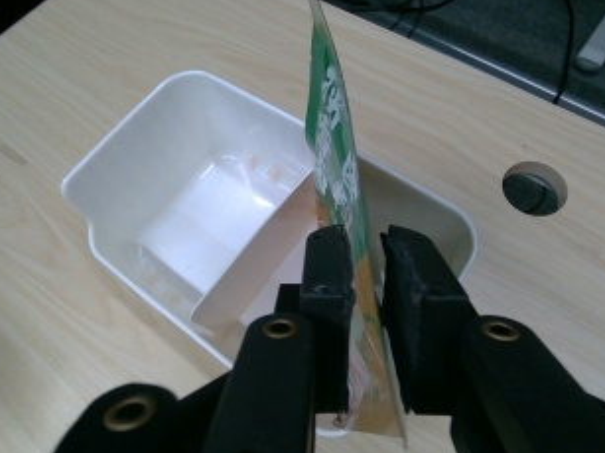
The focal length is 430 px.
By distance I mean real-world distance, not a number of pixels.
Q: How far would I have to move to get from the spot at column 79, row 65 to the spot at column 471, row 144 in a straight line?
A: ~39.3 centimetres
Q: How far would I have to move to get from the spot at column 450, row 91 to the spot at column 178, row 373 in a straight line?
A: ~32.3 centimetres
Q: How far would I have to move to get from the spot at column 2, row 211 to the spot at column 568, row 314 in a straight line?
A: ~46.4 centimetres
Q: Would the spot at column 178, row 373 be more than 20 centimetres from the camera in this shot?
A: yes
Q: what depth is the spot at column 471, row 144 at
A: Close to 35.2 centimetres.
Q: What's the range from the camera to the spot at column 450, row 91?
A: 37.7 centimetres or so.
